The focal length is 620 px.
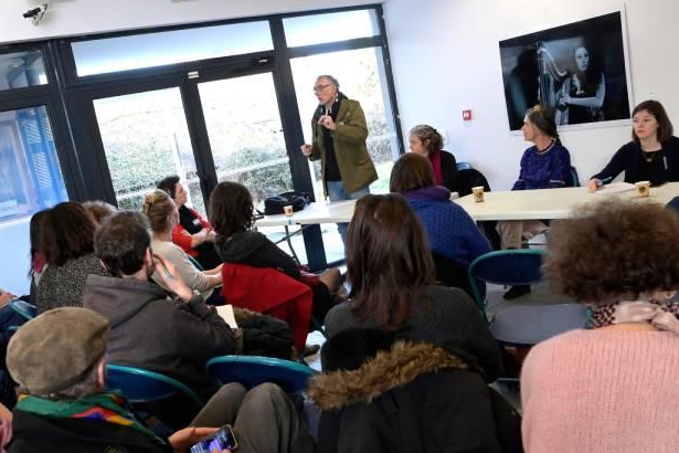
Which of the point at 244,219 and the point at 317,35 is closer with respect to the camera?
the point at 244,219

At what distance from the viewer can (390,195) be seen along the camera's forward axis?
6.14 feet

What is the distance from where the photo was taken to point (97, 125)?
17.4ft

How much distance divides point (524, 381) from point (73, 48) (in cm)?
509

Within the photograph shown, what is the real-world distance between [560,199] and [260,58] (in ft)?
12.1

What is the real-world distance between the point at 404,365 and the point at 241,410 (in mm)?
699

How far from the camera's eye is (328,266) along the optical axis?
5.68 meters

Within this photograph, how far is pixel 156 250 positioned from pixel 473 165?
13.8 ft

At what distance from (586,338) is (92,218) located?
2.45m

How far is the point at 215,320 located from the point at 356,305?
0.71 meters

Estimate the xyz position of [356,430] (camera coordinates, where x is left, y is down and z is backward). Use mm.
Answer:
(-37, 465, -1402)

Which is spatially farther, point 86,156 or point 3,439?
point 86,156

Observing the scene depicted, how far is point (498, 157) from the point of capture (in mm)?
6350

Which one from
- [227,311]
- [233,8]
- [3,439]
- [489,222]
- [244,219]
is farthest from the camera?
[233,8]

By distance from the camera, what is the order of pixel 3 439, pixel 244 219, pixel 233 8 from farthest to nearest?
pixel 233 8, pixel 244 219, pixel 3 439

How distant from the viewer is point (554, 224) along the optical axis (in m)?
1.42

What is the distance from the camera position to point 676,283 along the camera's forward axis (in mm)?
1201

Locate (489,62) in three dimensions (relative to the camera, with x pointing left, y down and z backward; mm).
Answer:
(-1427, -1563, -6142)

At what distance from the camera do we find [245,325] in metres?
2.39

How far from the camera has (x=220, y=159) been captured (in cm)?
603

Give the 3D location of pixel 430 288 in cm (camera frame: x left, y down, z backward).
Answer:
(-24, 17, -166)

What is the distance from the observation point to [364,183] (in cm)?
534
